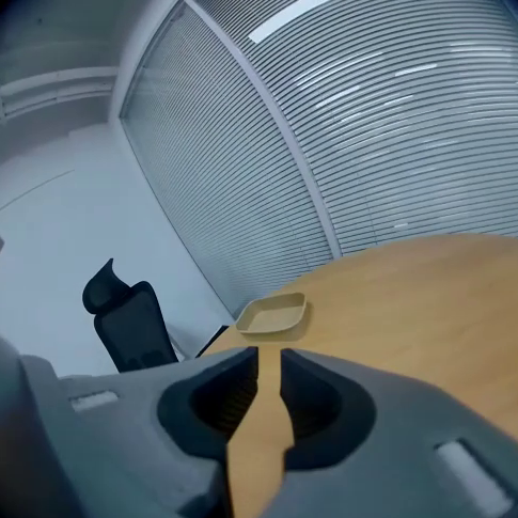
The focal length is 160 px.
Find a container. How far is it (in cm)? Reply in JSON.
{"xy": [271, 314], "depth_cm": 45.7}
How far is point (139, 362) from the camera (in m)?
0.583
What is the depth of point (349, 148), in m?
0.466
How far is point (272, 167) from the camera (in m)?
0.648
